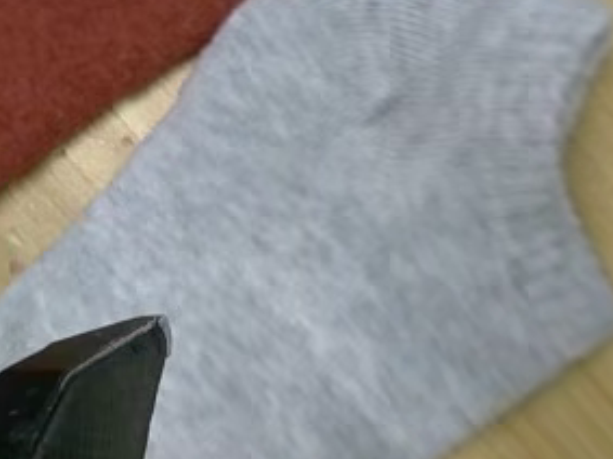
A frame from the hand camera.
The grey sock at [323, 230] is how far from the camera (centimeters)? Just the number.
16.0
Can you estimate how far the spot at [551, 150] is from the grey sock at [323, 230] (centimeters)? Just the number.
4.5
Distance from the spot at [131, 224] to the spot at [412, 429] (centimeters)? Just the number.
6.6
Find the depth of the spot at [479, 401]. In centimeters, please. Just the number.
15.8
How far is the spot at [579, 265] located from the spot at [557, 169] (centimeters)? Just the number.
1.8
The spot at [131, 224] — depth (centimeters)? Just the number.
16.3
